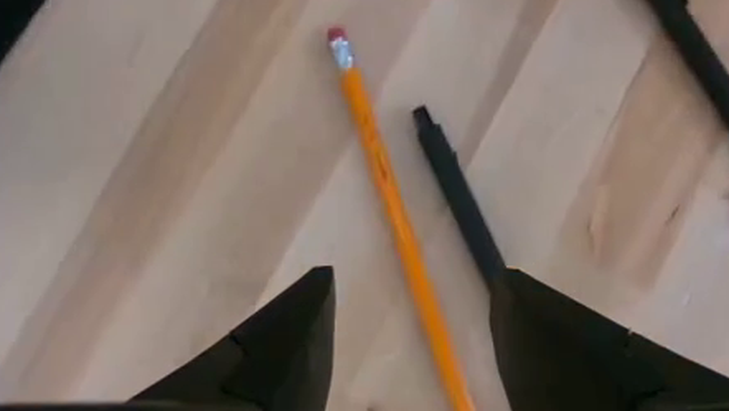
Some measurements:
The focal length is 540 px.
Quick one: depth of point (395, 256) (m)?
0.209 meters

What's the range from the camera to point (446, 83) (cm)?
21.9 centimeters

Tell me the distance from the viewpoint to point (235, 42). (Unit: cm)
22.1 centimeters

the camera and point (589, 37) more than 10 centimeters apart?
yes

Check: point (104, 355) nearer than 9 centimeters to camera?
no

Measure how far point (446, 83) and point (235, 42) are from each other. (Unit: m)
0.088 meters

